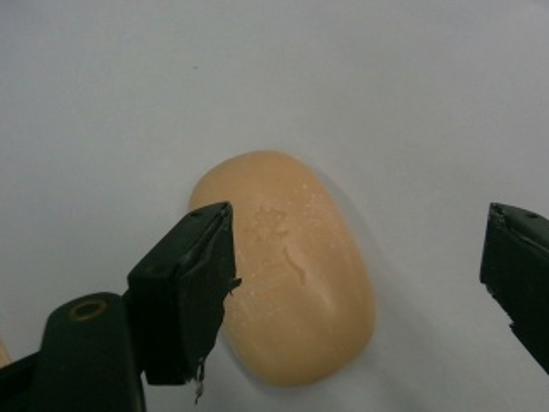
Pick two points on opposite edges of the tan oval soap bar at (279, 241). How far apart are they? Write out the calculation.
Actual size: about 8.8 cm
Opposite edges: (255, 153), (318, 378)
Apparent size = sqrt((318 - 255)^2 + (378 - 153)^2) = 234 px
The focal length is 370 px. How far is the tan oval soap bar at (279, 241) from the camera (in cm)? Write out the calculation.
Distance = focal length * actual size / apparent size = 370 * 8.8 / 234 = 13.9 cm
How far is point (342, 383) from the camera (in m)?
0.142
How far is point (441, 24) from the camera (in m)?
0.209
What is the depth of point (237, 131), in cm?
18.1
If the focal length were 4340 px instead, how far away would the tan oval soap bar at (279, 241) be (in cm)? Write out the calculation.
Distance = focal length * actual size / apparent size = 4340 * 8.8 / 234 = 163.2 cm
